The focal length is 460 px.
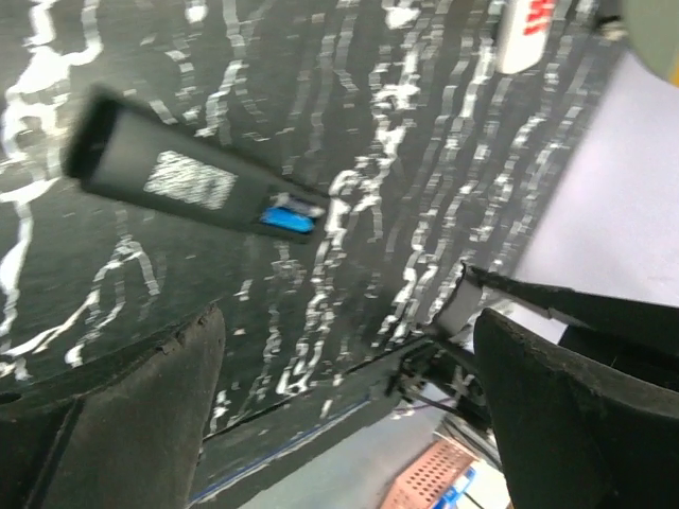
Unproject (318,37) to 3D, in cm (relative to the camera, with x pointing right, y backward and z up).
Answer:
(-1.1, -24.2, 11.4)

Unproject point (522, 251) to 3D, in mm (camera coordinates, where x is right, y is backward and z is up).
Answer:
(304, -750, 4)

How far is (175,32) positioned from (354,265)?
233mm

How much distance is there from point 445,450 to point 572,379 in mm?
983

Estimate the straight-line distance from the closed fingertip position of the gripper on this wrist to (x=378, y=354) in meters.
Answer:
0.379

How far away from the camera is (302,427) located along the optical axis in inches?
18.33

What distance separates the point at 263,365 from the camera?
1.171ft

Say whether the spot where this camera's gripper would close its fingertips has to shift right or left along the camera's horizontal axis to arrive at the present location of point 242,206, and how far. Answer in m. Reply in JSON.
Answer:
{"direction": "left", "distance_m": 0.053}

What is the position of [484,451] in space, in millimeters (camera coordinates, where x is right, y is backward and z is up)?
(297, -920, -402)

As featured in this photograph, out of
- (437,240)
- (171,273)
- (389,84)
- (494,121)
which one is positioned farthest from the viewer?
(437,240)

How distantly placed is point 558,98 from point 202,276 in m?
0.478

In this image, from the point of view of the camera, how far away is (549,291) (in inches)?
9.51

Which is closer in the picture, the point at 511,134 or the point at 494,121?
the point at 494,121

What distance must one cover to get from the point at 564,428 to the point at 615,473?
0.015 meters

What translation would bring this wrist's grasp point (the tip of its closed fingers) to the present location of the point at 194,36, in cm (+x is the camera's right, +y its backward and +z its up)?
(-6.4, -4.6, 11.1)

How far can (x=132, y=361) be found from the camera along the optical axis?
0.096 metres

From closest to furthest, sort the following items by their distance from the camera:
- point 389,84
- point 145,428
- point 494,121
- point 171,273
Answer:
1. point 145,428
2. point 171,273
3. point 389,84
4. point 494,121

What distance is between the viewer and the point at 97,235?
0.683 ft

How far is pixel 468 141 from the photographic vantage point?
0.421m

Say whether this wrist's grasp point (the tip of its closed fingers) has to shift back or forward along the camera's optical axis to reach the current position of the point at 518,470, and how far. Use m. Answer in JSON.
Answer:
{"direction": "back", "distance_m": 0.046}

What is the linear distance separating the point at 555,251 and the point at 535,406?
2.575 feet

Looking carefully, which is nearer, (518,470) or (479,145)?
(518,470)

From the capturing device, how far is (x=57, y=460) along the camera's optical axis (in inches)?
2.57

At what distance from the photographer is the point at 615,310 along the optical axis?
0.218m

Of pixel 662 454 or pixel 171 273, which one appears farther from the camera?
pixel 171 273

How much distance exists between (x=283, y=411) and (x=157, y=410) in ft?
1.117

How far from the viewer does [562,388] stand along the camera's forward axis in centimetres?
8.1
